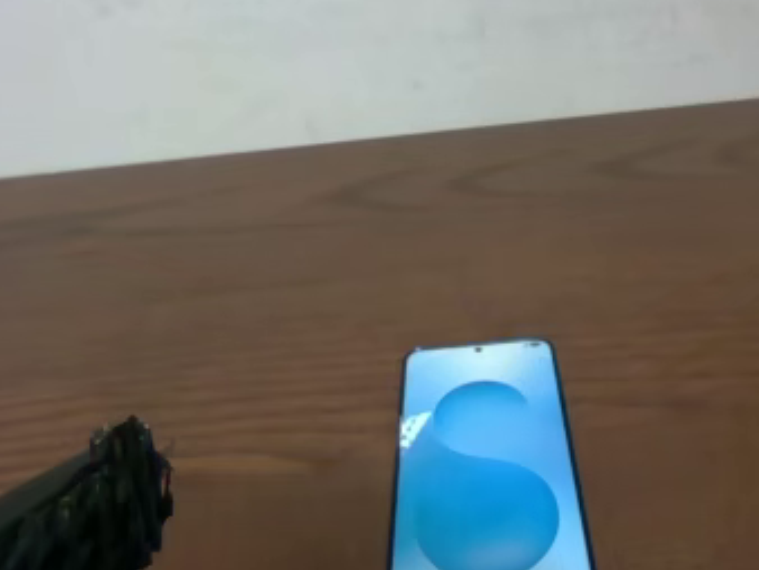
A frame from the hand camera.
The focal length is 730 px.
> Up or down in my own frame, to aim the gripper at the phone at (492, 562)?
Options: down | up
down
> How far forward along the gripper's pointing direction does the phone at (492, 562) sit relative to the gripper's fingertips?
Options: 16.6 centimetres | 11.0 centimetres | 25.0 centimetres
11.0 centimetres
